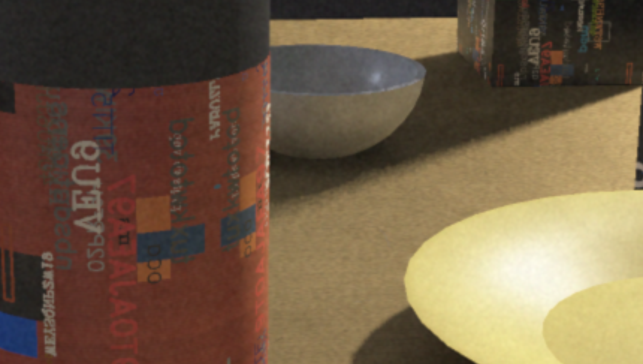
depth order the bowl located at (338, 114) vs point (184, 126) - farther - the bowl located at (338, 114)
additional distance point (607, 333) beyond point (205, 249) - 0.151 m
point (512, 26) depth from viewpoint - 0.679 m
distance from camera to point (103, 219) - 0.262 m
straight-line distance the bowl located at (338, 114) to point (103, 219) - 0.299 m
